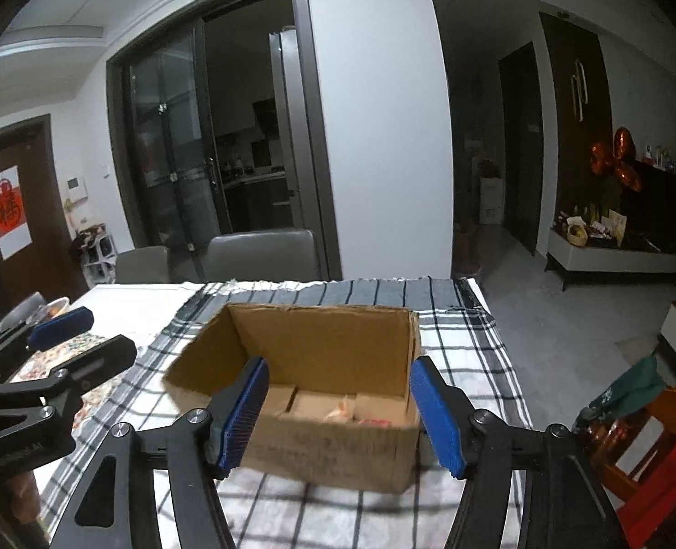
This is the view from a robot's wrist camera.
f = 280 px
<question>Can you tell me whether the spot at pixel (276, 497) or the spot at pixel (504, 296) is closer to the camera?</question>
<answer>The spot at pixel (276, 497) is nearer the lens.</answer>
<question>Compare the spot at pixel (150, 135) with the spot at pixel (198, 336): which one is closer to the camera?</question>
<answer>It looks like the spot at pixel (198, 336) is nearer.</answer>
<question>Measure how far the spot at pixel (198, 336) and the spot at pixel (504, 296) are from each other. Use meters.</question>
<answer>About 2.00 m.</answer>
